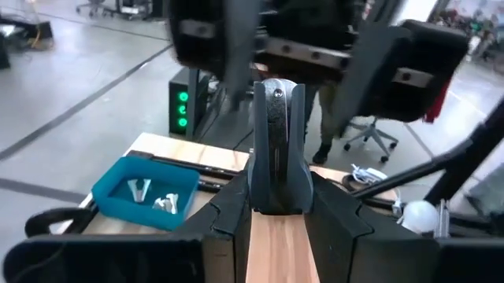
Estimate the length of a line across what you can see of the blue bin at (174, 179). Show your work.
Actual span ≈ 14.0 cm
Edge pixels: (136, 222), (151, 160)
Span in the image = √((151 − 136)² + (222 − 160)²) = 64 px
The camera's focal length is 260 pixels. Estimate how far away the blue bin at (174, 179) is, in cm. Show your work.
Depth = focal length × actual span ÷ span in the image = 260 × 14.0 ÷ 64 = 56.9 cm
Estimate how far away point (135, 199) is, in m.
0.549
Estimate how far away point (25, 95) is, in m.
2.283
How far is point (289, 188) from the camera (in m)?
0.092
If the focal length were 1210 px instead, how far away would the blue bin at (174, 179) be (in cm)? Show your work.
Depth = focal length × actual span ÷ span in the image = 1210 × 14.0 ÷ 64 = 264.7 cm
